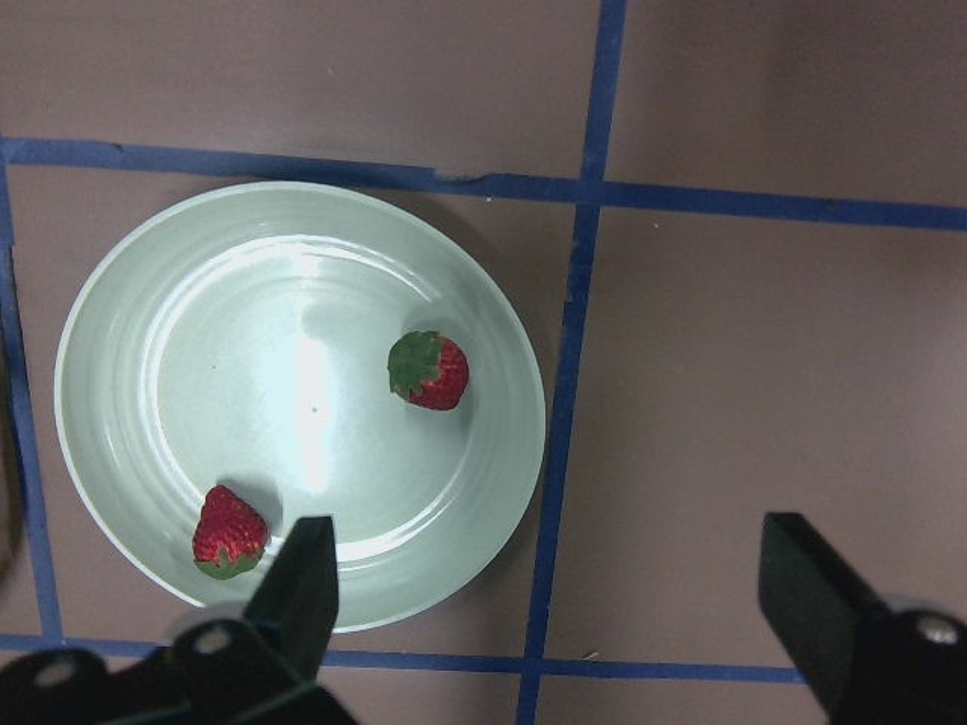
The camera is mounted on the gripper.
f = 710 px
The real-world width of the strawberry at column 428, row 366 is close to 3.3 centimetres.
